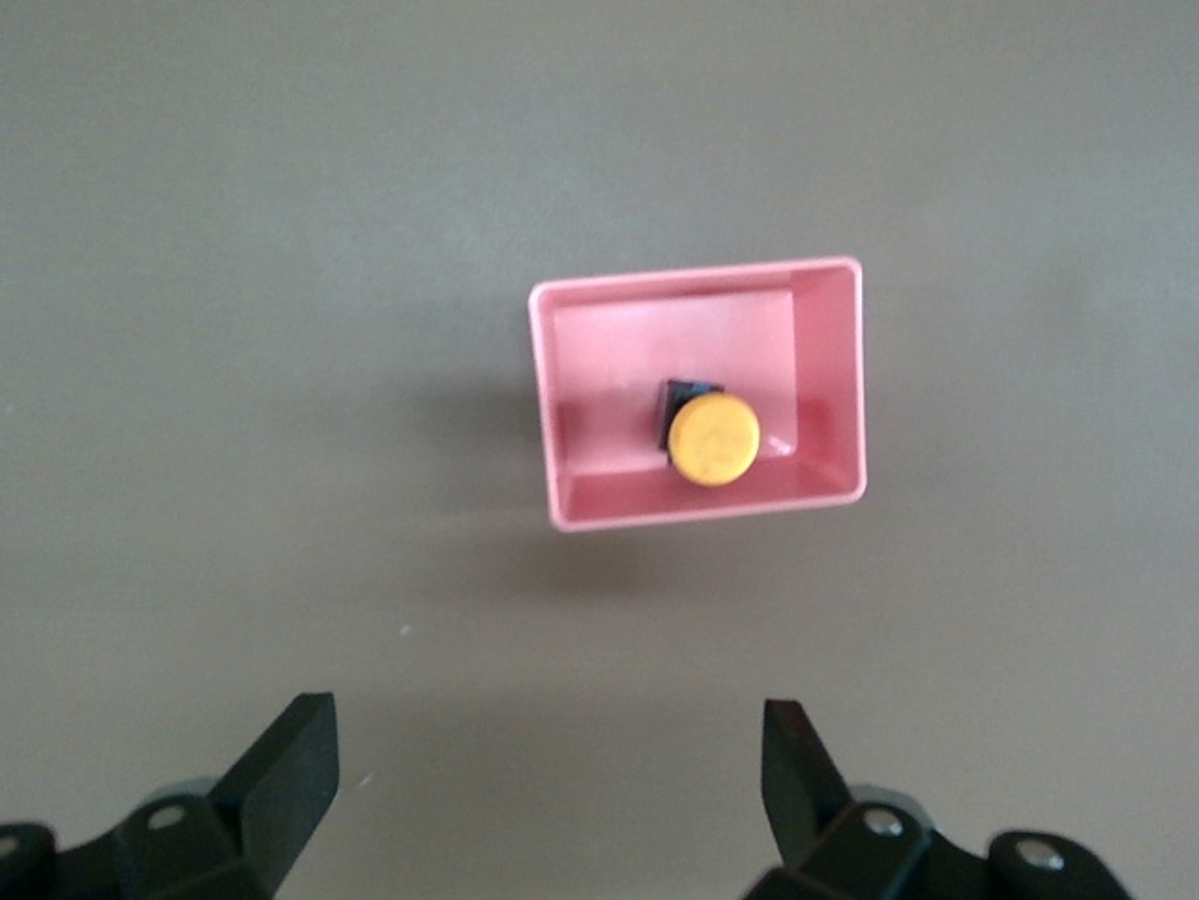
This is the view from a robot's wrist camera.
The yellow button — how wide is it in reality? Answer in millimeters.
About 39 mm, judging by the image.
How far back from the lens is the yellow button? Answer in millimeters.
310 mm from the camera.
